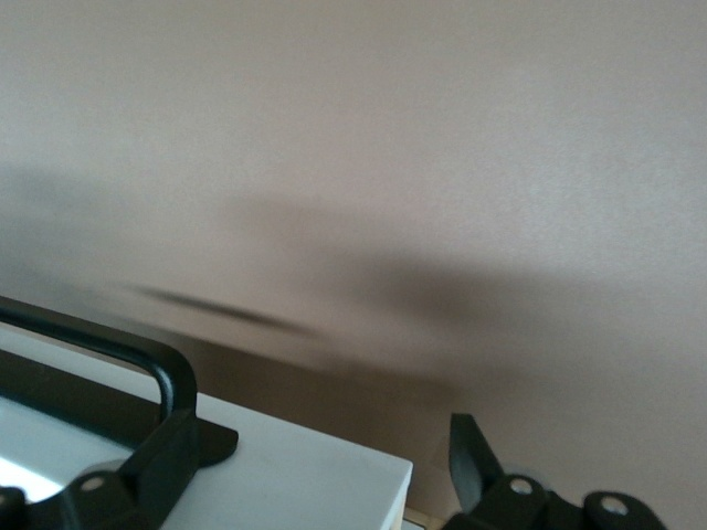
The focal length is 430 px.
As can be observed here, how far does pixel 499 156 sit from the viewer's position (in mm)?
260

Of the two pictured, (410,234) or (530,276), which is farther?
(410,234)

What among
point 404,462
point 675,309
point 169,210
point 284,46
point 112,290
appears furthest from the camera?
point 112,290

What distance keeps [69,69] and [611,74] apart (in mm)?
428

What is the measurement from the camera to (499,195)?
0.26 meters

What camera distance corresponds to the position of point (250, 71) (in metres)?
0.32

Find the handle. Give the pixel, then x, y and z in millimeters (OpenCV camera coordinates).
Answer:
(122, 343), at (-92, 30, 167)

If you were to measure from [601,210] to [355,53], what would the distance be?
0.608ft

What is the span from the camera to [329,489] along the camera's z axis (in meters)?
0.16

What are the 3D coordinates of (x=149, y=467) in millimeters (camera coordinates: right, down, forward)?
(-56, 55, 115)

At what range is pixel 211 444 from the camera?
16.5cm

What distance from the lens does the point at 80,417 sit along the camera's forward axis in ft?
0.58

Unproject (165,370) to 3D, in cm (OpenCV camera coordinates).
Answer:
(-7.3, 4.0, 16.3)

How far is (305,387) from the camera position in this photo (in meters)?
0.32

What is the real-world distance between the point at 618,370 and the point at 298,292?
20.8 centimetres

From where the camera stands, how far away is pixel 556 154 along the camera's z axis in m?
0.25

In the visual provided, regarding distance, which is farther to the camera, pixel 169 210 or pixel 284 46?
pixel 169 210

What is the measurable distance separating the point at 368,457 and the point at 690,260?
0.20 meters
